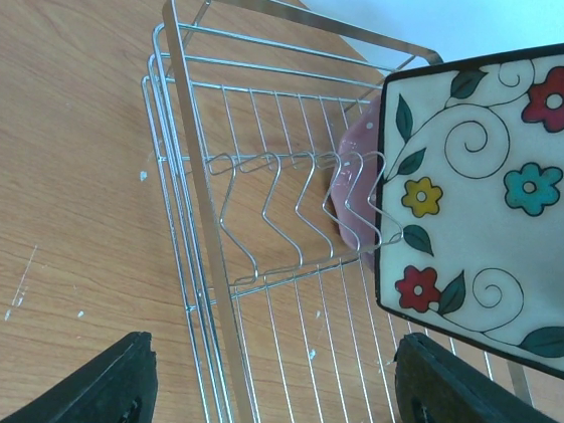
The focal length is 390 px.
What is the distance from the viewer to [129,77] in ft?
1.00

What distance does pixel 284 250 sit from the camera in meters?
0.37

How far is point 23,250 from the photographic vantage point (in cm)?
23.7

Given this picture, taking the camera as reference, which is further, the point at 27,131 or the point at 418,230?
the point at 418,230

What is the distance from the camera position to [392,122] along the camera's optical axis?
336 mm

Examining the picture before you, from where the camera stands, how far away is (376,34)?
0.33m

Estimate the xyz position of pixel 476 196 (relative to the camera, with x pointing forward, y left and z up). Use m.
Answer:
(0.296, -0.145, 0.011)

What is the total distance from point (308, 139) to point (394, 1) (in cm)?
18.2

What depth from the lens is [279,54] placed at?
420mm

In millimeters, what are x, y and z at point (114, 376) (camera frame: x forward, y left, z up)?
(71, 31, -30)

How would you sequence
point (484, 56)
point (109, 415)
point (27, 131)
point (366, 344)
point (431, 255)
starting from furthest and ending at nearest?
point (366, 344)
point (431, 255)
point (484, 56)
point (27, 131)
point (109, 415)

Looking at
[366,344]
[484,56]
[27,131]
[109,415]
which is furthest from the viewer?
[366,344]

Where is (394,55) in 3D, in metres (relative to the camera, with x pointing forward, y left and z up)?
(0.506, -0.144, 0.199)

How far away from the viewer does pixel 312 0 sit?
456 mm

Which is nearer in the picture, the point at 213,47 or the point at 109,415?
the point at 109,415

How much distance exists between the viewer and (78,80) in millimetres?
280

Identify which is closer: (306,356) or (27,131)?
(27,131)

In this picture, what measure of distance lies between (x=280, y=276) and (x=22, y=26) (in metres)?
0.28

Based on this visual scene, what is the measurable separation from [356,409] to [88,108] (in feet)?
1.19

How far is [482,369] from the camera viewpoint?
552 mm

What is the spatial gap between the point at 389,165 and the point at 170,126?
0.19 m

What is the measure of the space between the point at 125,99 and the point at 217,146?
84 millimetres

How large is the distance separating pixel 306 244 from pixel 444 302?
0.14m
